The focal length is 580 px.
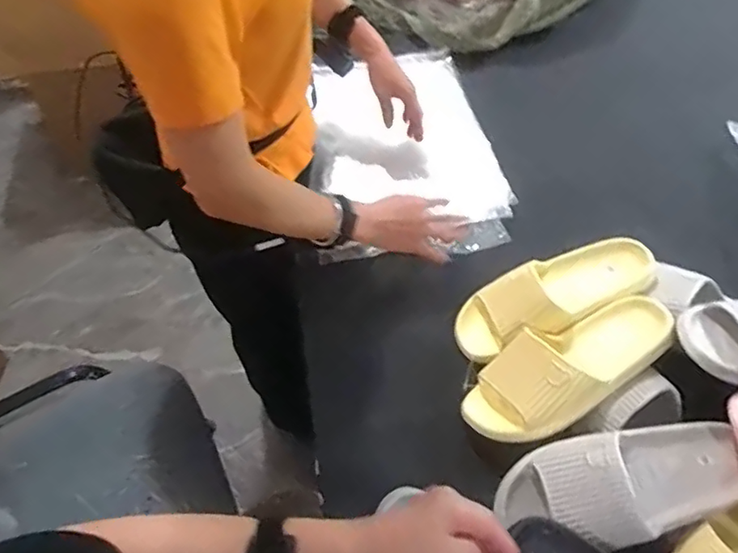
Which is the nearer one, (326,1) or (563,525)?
(563,525)

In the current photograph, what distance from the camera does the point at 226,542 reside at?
42.6 centimetres

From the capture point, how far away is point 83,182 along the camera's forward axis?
2043 millimetres

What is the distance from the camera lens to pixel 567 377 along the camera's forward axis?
62.1 cm

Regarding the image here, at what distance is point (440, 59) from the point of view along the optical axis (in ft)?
3.408

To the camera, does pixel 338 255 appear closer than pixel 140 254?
Yes

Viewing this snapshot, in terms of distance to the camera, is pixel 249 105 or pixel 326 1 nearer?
pixel 249 105

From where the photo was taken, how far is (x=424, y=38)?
3.498 feet

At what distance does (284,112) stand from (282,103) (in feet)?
0.049

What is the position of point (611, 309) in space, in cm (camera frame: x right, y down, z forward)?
(29.5, 4.0, 70.3)

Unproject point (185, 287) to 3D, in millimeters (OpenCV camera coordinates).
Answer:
(-599, 36, 1891)

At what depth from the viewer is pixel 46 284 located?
1.994 m

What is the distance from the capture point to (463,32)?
103.3 centimetres

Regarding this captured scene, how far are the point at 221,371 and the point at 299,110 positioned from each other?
110.0 centimetres

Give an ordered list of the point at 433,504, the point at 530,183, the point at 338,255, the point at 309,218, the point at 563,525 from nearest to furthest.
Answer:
the point at 433,504, the point at 563,525, the point at 309,218, the point at 338,255, the point at 530,183

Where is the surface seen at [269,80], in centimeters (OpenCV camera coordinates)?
(-11.5, -22.8, 67.3)

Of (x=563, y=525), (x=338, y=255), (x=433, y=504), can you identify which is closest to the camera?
(x=433, y=504)

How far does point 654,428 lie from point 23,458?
1019mm

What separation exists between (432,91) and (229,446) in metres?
1.051

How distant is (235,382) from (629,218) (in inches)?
45.61

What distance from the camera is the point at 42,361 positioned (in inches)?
69.43

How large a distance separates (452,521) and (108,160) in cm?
67.7

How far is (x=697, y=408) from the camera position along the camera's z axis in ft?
2.233
